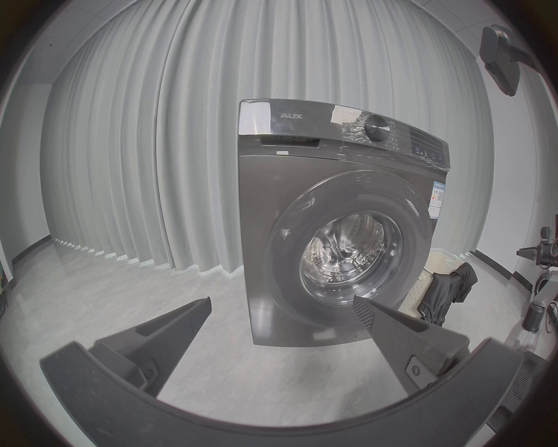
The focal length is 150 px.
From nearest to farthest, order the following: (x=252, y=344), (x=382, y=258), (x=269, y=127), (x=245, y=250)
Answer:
(x=269, y=127)
(x=245, y=250)
(x=382, y=258)
(x=252, y=344)

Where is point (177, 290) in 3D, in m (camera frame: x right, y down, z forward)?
(-0.633, 0.423, 0.790)

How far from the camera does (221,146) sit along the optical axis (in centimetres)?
73.5

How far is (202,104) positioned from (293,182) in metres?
0.848

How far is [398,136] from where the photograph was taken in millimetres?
260

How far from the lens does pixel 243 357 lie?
482 millimetres

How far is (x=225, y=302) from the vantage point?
762 millimetres

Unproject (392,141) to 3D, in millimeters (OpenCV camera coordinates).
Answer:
(257, -184, 263)

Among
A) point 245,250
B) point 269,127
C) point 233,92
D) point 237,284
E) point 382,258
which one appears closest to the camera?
point 269,127

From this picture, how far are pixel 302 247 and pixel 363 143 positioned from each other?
26.2 centimetres

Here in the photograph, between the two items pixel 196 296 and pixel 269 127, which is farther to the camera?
pixel 196 296

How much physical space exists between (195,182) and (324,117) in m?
0.806

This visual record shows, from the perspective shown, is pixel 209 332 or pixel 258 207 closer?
pixel 258 207

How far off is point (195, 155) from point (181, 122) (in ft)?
0.733

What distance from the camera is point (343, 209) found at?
31.0 cm

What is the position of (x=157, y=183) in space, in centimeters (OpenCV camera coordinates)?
(-73.4, -24.4, 75.4)

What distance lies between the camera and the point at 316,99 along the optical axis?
0.672 m

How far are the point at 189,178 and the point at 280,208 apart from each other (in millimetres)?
729

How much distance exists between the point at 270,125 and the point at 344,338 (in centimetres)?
77.6

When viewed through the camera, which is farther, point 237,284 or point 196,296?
point 237,284

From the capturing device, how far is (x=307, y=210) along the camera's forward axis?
0.300 metres

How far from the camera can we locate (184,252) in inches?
37.78

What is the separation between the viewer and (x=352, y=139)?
0.872 ft
